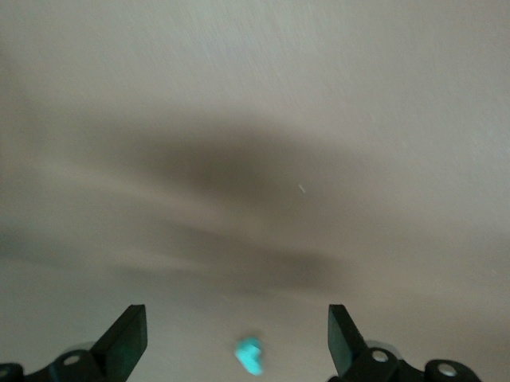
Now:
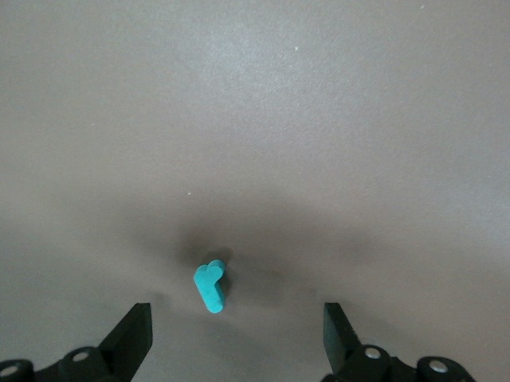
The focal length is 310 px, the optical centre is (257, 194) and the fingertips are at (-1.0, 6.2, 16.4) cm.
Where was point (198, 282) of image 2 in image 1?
[243, 359]
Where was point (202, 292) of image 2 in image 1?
[245, 363]
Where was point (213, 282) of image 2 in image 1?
[253, 357]
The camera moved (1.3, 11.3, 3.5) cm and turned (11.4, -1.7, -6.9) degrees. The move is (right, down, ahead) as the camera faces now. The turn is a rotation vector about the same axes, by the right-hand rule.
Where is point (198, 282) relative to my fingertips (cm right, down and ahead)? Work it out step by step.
Match in image 1: (243, 359)
Lens distortion: small
With the camera's turn undone = (243, 359) rotated by (-11.4, 1.7, 6.9) degrees = (224, 445)
Shift in y = 445 - 282 = 163 px
Pixels from centre = 445 - 194 = 251 px
Depth = (focal length * move down - pixels from centre * move ahead) / shift = (310 * 11.3 - 251 * 3.5) / 163 = (3503 - 878.5) / 163 = 2624.5 / 163 = 16.1 cm
Right of the camera = (x - centre x) * depth / focal length = (198 - 257) * 16.1 / 310 = -3.1 cm
Down from the camera = (y - centre y) * depth / focal length = (282 - 194) * 16.1 / 310 = 4.6 cm
From the fingertips = (right, down, depth) - fingertips = (-3.1, 4.6, 16.1) - (-1.0, 6.2, 16.4) = (-2.1, -1.6, -0.3) cm
If I closed now, would that point be between the fingertips? maybe
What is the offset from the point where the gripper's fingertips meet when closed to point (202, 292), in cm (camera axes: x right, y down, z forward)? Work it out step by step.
Match in image 1: (245, 363)
Lens distortion: small
With the camera's turn undone = (245, 363) rotated by (-11.4, 1.7, 6.9) degrees = (226, 451)
Shift in y = 451 - 292 = 159 px
Pixels from centre = 451 - 194 = 257 px
Depth = (focal length * move down - pixels from centre * move ahead) / shift = (310 * 11.3 - 257 * 3.5) / 159 = (3503 - 899.5) / 159 = 2603.5 / 159 = 16.4 cm
Right of the camera = (x - centre x) * depth / focal length = (202 - 257) * 16.4 / 310 = -2.9 cm
Down from the camera = (y - centre y) * depth / focal length = (292 - 194) * 16.4 / 310 = 5.2 cm
From the fingertips = (right, down, depth) - fingertips = (-2.9, 5.2, 16.4) - (-1.0, 6.2, 16.4) = (-1.9, -1.0, 0.0) cm
If I closed now, would that point be between the fingertips? maybe
